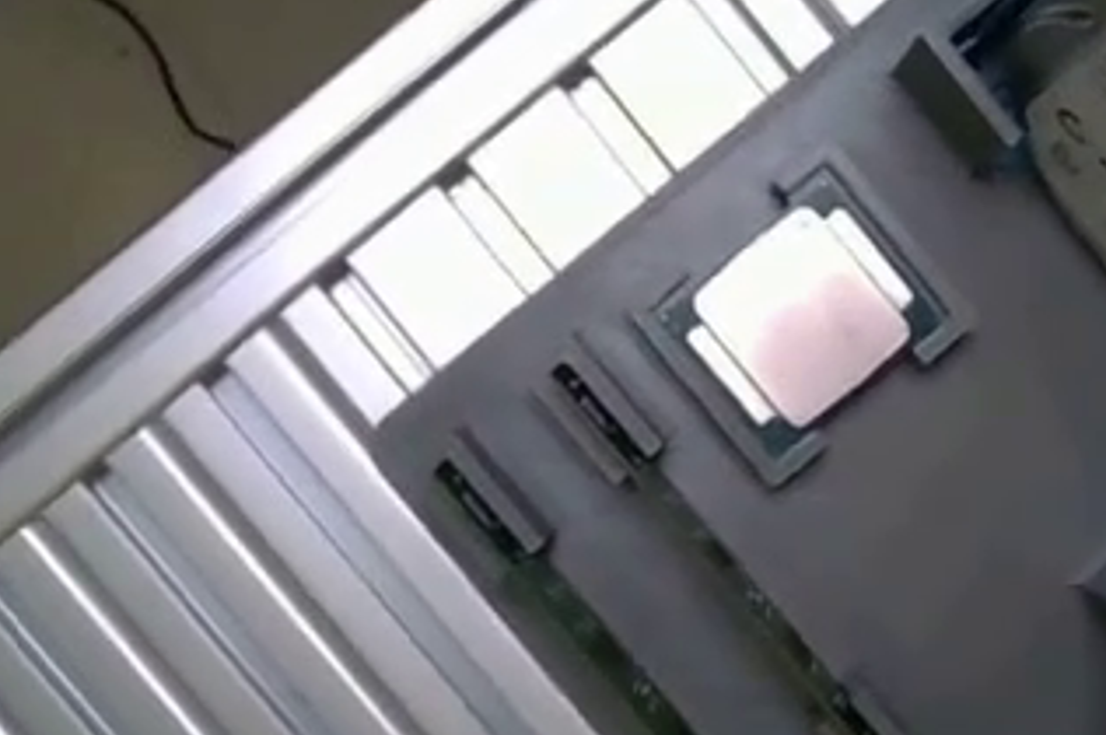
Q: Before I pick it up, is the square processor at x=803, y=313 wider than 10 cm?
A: no
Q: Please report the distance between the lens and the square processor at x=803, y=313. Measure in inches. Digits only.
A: 13.0
